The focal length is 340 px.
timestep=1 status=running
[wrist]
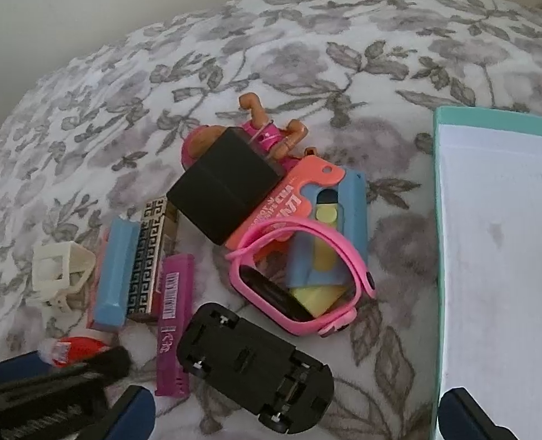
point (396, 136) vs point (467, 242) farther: point (396, 136)
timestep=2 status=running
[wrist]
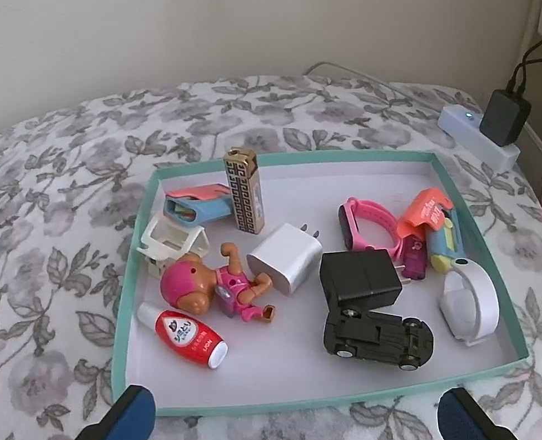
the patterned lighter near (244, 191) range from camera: 26.4 cm
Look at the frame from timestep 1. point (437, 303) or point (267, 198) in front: point (437, 303)
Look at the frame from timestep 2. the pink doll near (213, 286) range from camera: 23.5 cm
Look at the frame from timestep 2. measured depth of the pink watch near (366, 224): 29.7 cm
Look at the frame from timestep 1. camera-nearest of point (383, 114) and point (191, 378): point (191, 378)
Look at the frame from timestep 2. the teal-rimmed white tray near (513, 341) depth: 19.6 cm
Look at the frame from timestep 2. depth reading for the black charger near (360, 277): 22.7 cm
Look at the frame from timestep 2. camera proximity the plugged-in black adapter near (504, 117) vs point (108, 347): point (108, 347)
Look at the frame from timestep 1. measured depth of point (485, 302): 13.2 cm
